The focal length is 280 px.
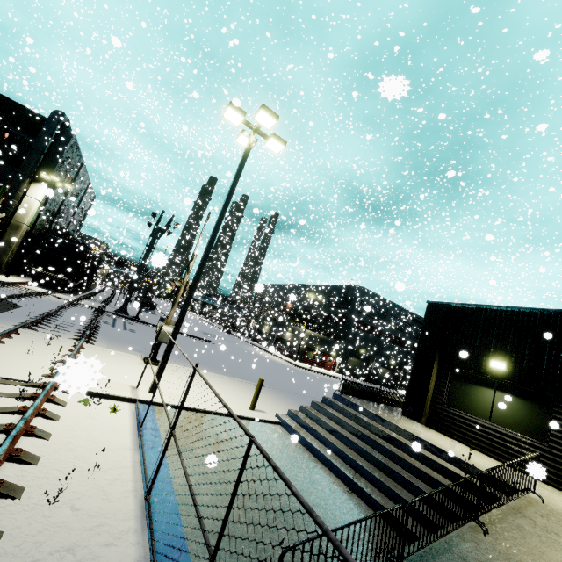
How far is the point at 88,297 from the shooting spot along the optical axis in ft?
103

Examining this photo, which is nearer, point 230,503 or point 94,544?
point 230,503

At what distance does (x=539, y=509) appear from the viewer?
18.9 feet

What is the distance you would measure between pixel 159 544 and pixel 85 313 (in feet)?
67.7

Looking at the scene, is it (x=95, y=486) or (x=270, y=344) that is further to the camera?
(x=270, y=344)

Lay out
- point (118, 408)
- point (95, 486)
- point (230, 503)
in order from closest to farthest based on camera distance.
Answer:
point (230, 503), point (95, 486), point (118, 408)

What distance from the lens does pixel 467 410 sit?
10.2 metres

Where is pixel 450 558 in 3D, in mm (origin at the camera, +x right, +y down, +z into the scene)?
(2585, 4236, 4297)

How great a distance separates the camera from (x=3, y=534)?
10.1 feet

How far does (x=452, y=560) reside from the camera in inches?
167

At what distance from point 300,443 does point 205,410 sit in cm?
324

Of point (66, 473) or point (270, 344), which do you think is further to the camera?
point (270, 344)

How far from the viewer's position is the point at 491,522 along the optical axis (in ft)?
17.0

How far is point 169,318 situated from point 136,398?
5.02 metres

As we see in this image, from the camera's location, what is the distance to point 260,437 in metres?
8.41

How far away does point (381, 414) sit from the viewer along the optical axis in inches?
411

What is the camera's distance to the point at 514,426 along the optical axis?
354 inches

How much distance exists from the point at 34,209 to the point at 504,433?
36.6 meters

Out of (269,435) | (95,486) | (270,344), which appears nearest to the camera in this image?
(95,486)

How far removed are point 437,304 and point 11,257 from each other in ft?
116

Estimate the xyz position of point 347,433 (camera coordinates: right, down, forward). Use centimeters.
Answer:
(219, 504, 930)

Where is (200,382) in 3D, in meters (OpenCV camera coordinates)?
(-3.39, 4.28, 11.87)

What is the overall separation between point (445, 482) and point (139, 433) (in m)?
7.39
